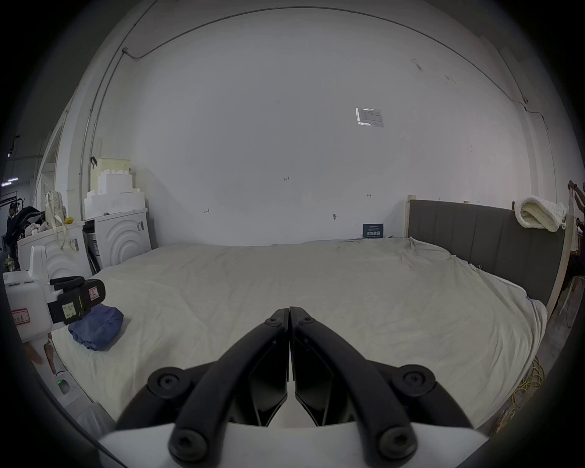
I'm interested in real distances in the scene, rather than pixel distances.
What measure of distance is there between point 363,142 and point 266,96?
0.833 meters

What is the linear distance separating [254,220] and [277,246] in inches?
11.19

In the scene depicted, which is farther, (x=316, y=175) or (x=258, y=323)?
(x=316, y=175)

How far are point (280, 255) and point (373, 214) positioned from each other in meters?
0.781

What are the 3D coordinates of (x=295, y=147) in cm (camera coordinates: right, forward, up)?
(1.7, 115.3, 63.1)

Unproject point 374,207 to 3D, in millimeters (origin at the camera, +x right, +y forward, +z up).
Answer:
(624, 1217, 210)

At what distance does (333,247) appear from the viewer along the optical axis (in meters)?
1.067

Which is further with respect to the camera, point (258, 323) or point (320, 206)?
point (320, 206)

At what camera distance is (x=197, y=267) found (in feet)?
2.584

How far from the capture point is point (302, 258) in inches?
35.80

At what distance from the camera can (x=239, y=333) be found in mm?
378

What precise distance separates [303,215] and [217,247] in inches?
26.23

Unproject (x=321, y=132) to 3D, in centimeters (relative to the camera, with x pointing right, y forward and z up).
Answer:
(21.0, 112.2, 75.4)

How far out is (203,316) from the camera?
43.2cm

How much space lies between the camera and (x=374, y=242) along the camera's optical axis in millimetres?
1098

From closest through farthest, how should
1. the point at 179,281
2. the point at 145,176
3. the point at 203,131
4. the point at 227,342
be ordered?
the point at 227,342 → the point at 179,281 → the point at 203,131 → the point at 145,176

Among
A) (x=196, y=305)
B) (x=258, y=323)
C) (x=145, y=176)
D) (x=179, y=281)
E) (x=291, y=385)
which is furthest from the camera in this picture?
(x=145, y=176)

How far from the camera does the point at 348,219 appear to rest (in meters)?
1.243

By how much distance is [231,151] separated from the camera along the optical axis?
46.04 inches

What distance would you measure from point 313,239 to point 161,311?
1.062 metres

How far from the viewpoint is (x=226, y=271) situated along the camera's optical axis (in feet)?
2.480

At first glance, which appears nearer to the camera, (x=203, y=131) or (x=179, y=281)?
(x=179, y=281)

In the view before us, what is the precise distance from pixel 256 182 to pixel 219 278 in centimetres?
77.3
